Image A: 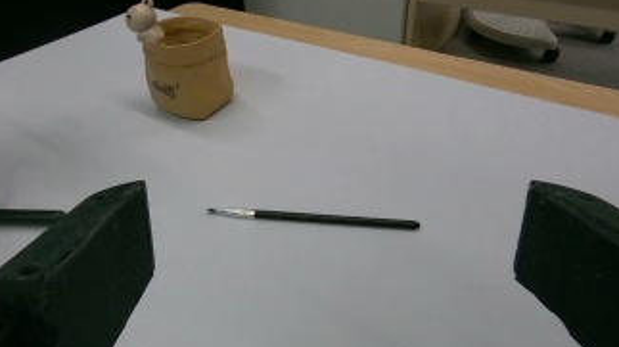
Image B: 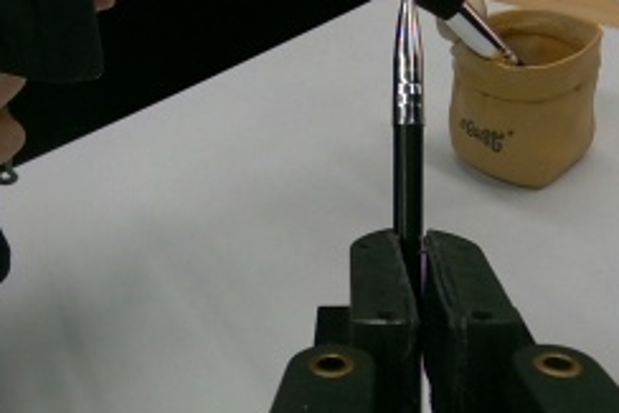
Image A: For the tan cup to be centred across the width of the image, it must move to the right.
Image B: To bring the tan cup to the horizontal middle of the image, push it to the left.
